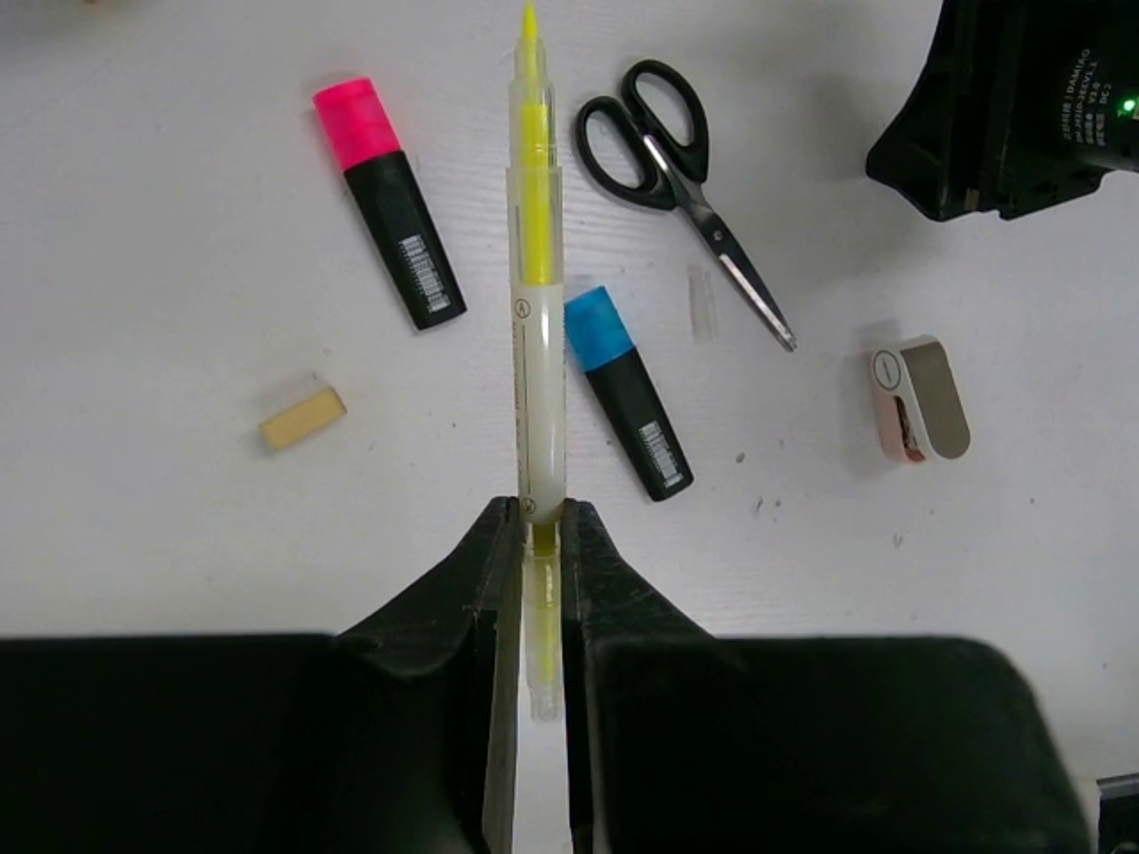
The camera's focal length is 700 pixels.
- If the wrist camera rolled 180 degrees about its lens axis, on which side of the pink-and-black highlighter seen at [362, 134] would the blue highlighter seen at [618, 378] appear, left or right?
- Left.
- Moving a pointer rightward across the image, is the blue highlighter seen at [618, 378] reached after the pink-and-black highlighter seen at [362, 134]?
- Yes.
